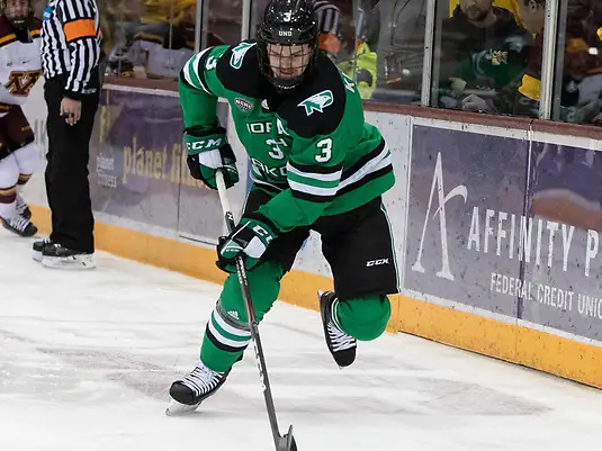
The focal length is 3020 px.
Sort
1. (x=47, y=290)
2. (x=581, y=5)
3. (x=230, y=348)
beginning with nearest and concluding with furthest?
(x=230, y=348), (x=581, y=5), (x=47, y=290)

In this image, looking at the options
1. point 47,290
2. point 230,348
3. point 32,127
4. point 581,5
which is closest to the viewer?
point 230,348

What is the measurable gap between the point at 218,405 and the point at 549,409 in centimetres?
105

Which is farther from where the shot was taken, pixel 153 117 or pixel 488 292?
pixel 153 117

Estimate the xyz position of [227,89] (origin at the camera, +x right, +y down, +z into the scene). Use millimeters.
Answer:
(-195, -363, 8061)

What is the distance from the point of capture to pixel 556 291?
9931mm

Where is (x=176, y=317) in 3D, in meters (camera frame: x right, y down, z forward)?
(-0.48, 0.36, 11.74)

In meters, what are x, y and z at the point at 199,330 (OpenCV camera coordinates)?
(-0.38, 0.39, 11.25)

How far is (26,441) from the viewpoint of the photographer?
7.63m

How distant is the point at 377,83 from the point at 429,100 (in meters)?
0.66

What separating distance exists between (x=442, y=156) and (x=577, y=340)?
149 centimetres

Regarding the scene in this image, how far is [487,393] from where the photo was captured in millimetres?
9515

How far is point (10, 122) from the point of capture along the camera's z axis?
1568 cm

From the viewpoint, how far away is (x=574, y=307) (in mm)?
9783

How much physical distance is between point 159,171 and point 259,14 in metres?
1.27

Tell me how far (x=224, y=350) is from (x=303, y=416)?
38cm

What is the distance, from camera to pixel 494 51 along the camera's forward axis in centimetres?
1109

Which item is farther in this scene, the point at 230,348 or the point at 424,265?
the point at 424,265

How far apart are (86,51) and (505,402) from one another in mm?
4673

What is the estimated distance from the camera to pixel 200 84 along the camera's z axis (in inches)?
330

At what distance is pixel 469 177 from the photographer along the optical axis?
1074 cm

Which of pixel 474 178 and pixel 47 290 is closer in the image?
pixel 474 178

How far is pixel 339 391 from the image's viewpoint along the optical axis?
9.35m
